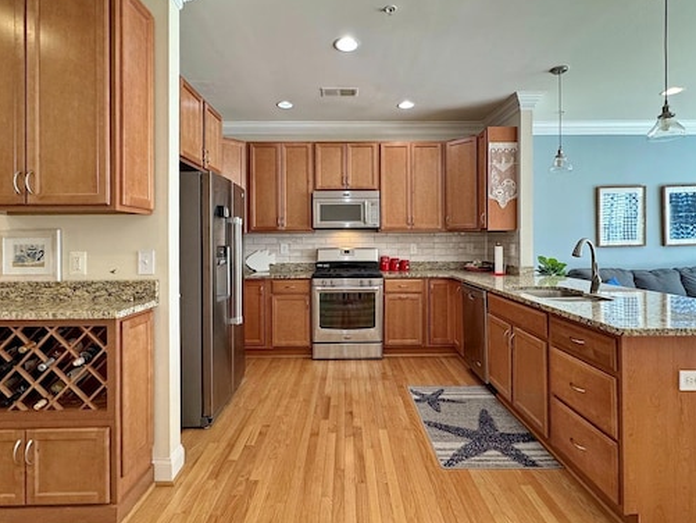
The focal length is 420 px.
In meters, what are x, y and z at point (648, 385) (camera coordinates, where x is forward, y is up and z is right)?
(1.75, -0.51, 1.23)

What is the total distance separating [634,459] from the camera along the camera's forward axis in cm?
176

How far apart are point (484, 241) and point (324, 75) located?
278 centimetres

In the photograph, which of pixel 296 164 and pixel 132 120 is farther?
pixel 296 164

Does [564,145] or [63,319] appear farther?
[564,145]

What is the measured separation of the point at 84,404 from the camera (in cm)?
185

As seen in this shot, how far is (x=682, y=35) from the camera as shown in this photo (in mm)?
2779

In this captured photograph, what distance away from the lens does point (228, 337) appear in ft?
10.4

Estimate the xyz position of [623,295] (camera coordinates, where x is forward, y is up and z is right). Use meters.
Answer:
(2.68, -0.21, 1.75)

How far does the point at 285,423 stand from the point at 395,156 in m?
3.06

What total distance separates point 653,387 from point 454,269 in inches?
131

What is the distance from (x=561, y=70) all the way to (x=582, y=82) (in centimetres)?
49

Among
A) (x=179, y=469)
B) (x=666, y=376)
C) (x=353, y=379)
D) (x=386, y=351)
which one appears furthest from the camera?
(x=386, y=351)

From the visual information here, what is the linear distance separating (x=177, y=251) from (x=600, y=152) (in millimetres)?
5103

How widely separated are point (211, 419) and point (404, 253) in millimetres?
2974

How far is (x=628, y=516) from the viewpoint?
181 centimetres

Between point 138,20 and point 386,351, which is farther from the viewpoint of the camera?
point 386,351

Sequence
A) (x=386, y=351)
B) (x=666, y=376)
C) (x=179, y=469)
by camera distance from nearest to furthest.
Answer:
(x=666, y=376) < (x=179, y=469) < (x=386, y=351)

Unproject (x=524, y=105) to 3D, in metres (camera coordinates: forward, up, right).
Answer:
(3.95, 1.52, 1.70)

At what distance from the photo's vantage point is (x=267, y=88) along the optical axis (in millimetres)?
3738

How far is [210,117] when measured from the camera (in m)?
3.06

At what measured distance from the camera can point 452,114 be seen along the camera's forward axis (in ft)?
14.9

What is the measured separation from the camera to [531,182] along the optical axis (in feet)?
13.5
